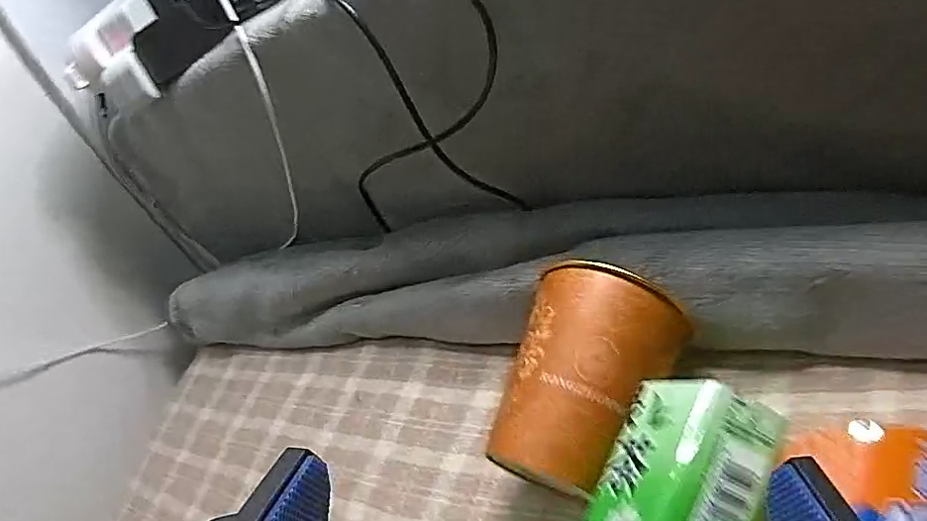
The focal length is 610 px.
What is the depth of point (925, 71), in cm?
18.5
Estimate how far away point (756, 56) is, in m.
0.210
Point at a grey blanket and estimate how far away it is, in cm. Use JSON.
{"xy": [845, 274], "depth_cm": 22.0}
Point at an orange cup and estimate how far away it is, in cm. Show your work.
Pixel: (602, 333)
Opposite edges: (554, 489), (626, 272)
Span in the image = sqrt((626 - 554)**2 + (489 - 272)**2) = 229 px
True span ~ 8.8 cm
Distance from the camera = focal length * true span / span in the image = 610 * 8.8 / 229 = 23.4 cm
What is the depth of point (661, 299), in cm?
23.8
